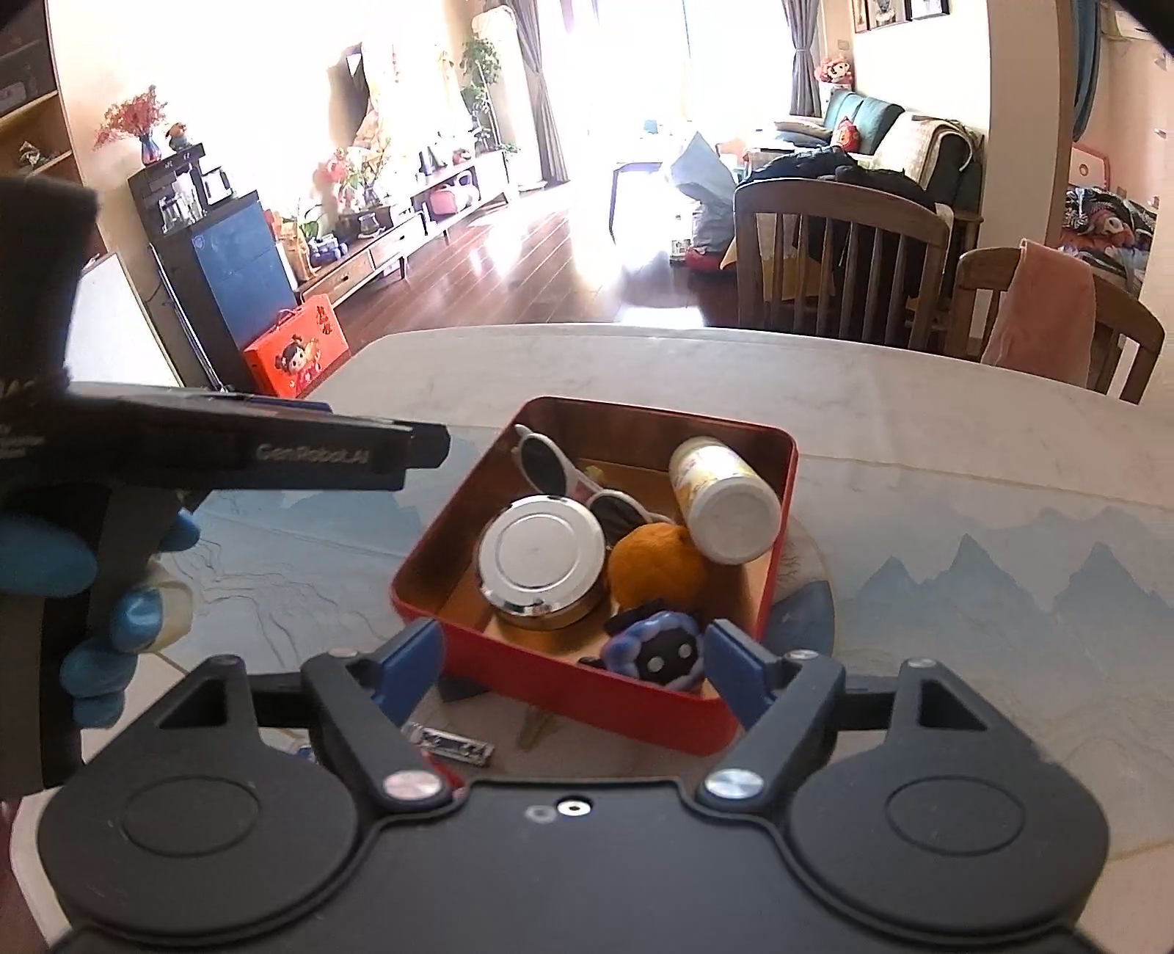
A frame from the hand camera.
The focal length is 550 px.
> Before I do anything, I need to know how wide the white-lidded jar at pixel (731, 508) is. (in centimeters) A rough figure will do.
Probably around 4 centimeters.
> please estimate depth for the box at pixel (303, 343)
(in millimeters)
Around 2073 millimeters.
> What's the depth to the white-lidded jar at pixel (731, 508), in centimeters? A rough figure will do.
Its depth is about 24 centimeters.
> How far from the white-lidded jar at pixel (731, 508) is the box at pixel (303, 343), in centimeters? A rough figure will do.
It comes to 232 centimeters.
